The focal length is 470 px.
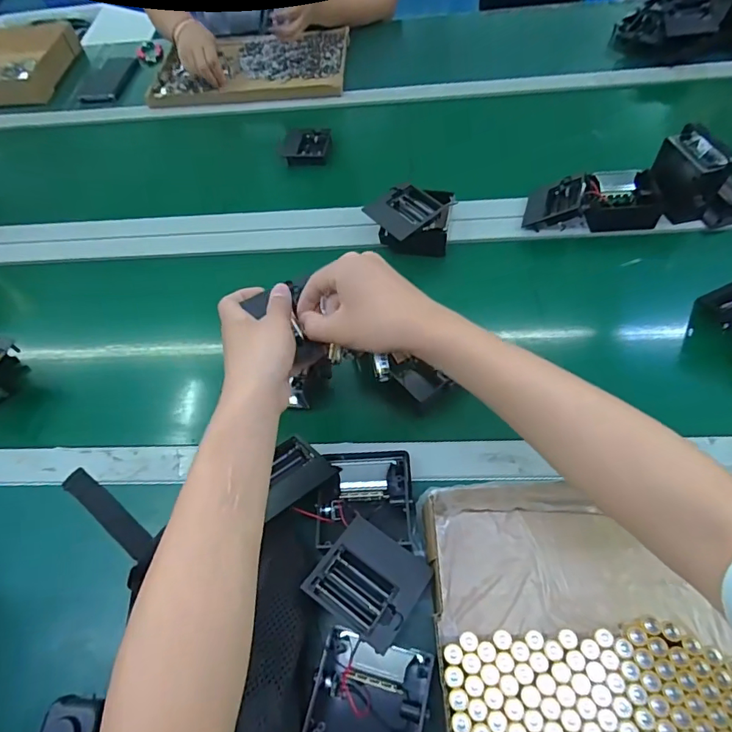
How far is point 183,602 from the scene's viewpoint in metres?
0.296

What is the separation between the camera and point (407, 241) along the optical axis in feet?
2.103

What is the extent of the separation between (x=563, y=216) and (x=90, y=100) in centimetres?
100.2

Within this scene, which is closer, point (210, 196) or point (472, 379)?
point (472, 379)

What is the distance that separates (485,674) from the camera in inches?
13.79

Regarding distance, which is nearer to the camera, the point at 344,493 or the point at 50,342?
the point at 344,493

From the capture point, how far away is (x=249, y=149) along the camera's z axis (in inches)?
44.52

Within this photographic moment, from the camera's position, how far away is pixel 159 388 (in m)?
0.821

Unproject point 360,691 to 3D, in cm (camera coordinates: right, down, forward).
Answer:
(-0.5, 26.5, 38.5)

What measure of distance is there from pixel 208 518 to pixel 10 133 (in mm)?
1232

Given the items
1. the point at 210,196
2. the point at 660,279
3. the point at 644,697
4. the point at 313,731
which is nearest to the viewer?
the point at 644,697

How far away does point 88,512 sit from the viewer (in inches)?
19.26

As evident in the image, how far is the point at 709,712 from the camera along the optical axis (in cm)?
33.0

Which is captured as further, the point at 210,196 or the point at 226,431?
the point at 210,196

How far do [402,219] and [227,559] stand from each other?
1.545 ft

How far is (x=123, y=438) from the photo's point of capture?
2.613 feet

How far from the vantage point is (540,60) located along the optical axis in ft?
3.581

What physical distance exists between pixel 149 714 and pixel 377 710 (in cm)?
19.2

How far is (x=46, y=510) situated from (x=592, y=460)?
1.717ft

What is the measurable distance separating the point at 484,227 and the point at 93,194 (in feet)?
3.453

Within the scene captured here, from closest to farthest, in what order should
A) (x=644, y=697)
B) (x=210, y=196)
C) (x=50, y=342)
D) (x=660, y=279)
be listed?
(x=644, y=697), (x=660, y=279), (x=50, y=342), (x=210, y=196)

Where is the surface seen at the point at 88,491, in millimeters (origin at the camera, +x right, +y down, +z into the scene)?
(-296, 134, 504)

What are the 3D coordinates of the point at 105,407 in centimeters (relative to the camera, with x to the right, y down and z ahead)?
(-41.7, 6.7, 75.9)
